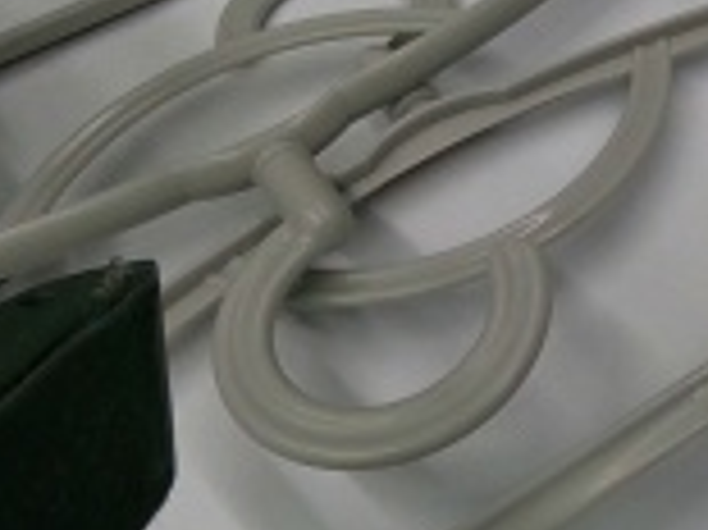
Is the spot at 669,249 set back farther from the camera than the spot at 618,15? Reply YES or NO.
Answer: NO
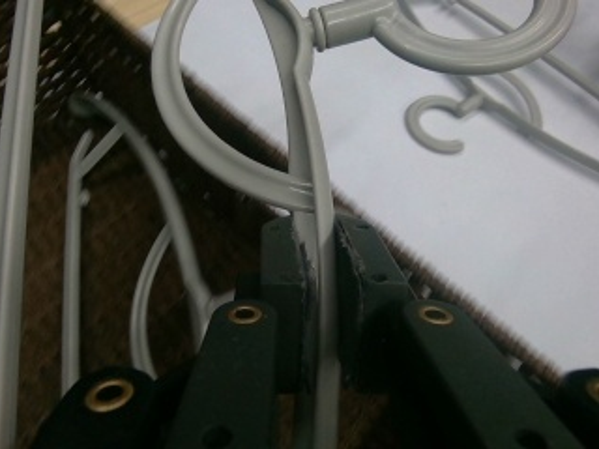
Is the spot at 79,143 set back farther from the camera than the spot at 457,122? Reply YES or NO.
Answer: NO
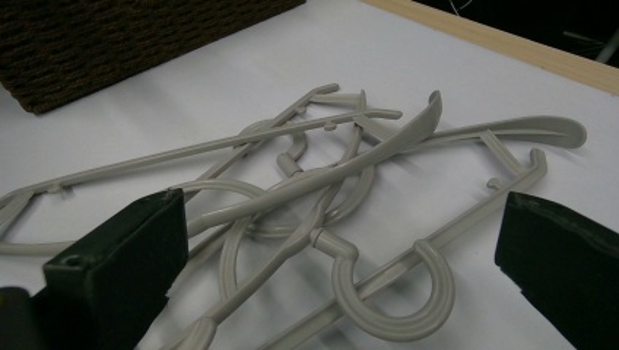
Is the spot at 568,91 set back farther from the camera than the spot at 292,282? Reply YES or NO.
Answer: YES
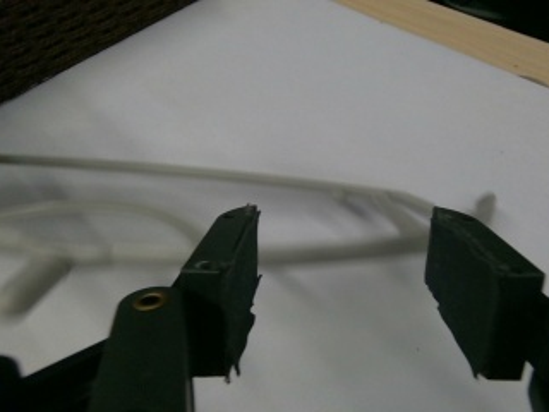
Is the spot at 177,139 set back farther from the camera than the spot at 362,333? Reply YES or NO.
Answer: YES
